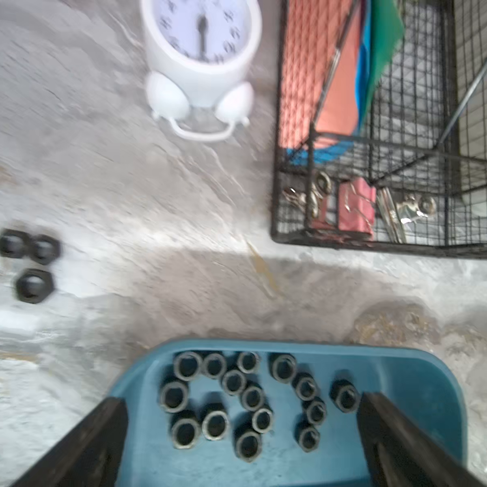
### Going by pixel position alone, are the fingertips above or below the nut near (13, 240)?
Below.

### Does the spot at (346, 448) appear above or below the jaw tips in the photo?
Below.

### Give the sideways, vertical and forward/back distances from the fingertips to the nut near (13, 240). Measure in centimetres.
15.8 cm to the left, 0.8 cm up and 10.8 cm forward.

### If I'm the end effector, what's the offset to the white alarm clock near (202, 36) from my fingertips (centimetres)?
2.9 cm to the left, 12.8 cm up and 18.3 cm forward.

